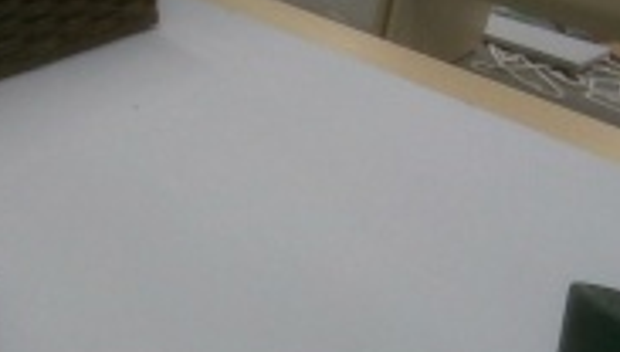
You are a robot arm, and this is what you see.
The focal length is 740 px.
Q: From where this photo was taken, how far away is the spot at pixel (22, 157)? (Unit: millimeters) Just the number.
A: 358
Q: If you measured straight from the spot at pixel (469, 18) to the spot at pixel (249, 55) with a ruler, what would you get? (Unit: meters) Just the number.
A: 1.867
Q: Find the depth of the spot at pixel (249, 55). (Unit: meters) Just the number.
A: 0.500
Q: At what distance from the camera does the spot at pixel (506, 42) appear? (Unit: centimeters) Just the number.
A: 241.3
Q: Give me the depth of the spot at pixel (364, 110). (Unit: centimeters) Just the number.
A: 45.3
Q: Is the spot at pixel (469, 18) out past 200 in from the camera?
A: Nope.
